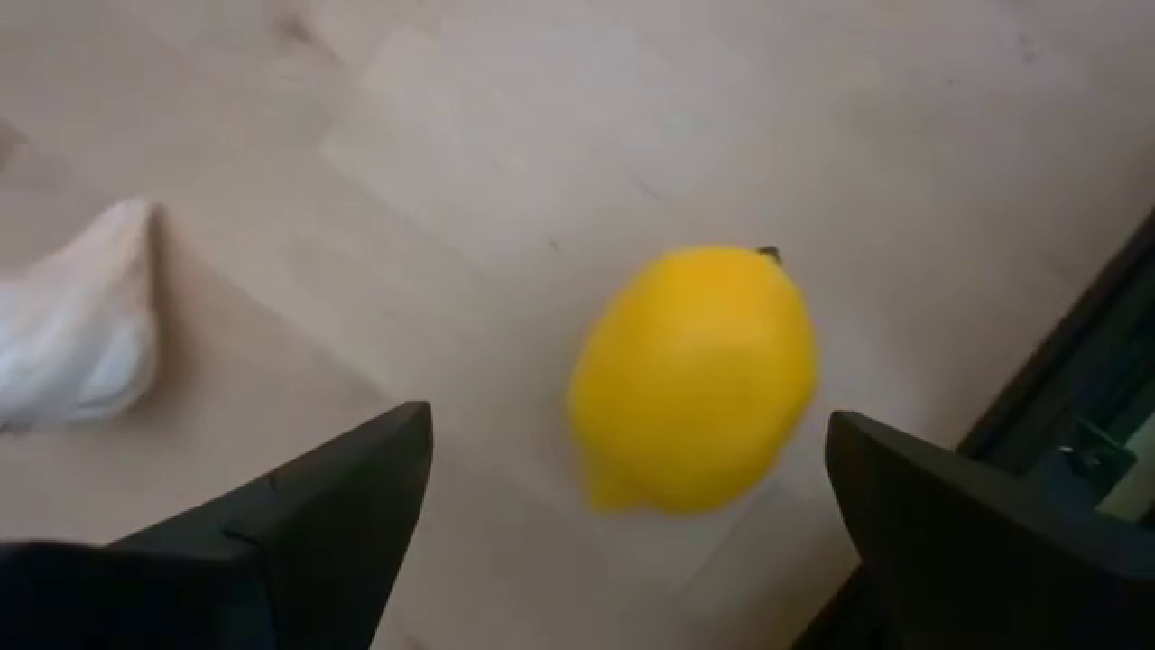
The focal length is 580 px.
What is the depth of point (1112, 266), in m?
0.159
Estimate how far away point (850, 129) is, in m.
0.161
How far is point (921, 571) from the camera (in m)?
0.081
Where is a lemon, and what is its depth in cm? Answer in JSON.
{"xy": [695, 376], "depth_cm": 12.5}
